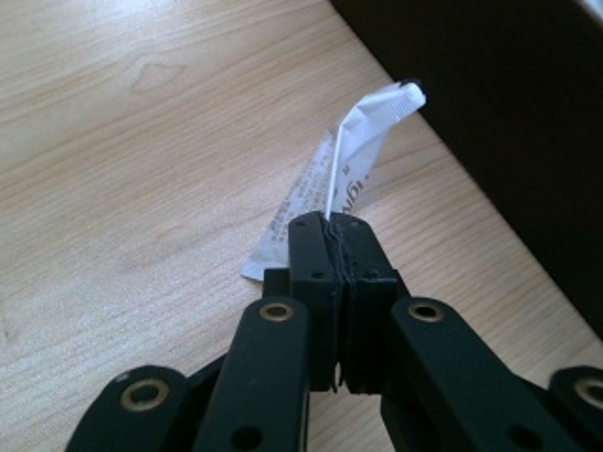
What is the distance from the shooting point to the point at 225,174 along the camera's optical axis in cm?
13.8

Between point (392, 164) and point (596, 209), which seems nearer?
point (596, 209)

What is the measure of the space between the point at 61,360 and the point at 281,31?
5.53 inches

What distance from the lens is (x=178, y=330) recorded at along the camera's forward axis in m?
0.12

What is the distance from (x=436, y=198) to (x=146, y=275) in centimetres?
10.1

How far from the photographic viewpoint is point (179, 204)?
0.13 metres

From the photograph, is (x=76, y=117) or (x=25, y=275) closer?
(x=25, y=275)

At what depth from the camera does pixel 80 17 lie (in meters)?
0.15

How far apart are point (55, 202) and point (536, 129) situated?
14.7 cm

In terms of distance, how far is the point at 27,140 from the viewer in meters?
0.13

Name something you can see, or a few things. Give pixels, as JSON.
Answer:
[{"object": "white printed sachet", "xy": [334, 179]}]

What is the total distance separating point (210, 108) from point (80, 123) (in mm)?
44

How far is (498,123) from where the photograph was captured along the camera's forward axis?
13.2cm

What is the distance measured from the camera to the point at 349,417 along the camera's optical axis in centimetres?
11.8

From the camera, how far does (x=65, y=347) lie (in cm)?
11.2

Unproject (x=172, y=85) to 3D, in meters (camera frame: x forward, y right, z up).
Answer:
(0.147, -0.047, 0.051)

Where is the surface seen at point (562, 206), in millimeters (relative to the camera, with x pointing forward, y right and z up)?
(126, 79, 6)
